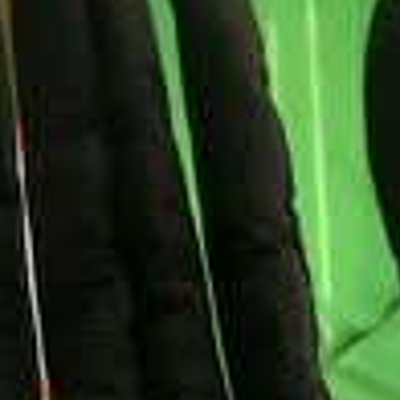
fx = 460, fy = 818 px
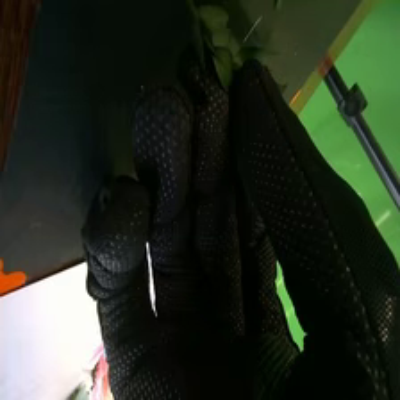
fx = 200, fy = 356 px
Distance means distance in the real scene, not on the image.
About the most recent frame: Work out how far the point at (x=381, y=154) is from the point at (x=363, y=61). Close to 0.89 meters.
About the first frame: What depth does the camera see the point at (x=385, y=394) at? The depth is 1.38 meters.
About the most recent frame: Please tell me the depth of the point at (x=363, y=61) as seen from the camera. The camera is 1.01 meters from the point at (x=363, y=61).
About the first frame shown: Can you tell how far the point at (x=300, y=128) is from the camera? Approximately 1.40 meters.
